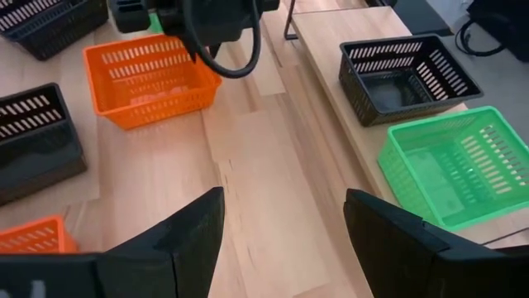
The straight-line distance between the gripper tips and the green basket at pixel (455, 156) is 0.35 meters.
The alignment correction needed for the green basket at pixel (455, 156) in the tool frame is 0.25 meters right and 0.07 meters down.
